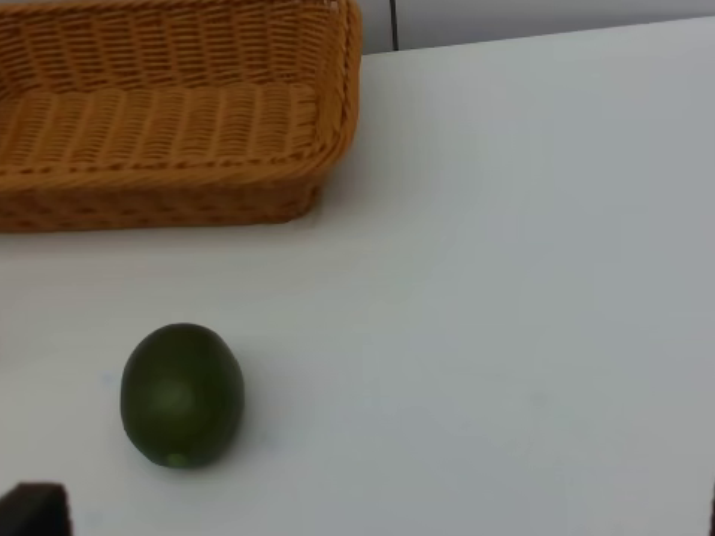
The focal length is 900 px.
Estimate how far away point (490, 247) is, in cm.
52.2
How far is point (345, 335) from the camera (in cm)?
48.7
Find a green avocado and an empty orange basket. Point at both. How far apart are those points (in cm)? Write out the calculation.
Green avocado: pixel (181, 393), depth ≈ 40.9 cm
Empty orange basket: pixel (126, 114), depth ≈ 64.2 cm
Difference in the image plane ≈ 19.2 cm
Depth difference = 64.2 - 40.9 = 23.3 cm
Total distance = √(difference in the image plane² + depth difference²) = √(19.2² + 23.3²) = 30.2 cm
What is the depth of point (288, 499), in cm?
42.1
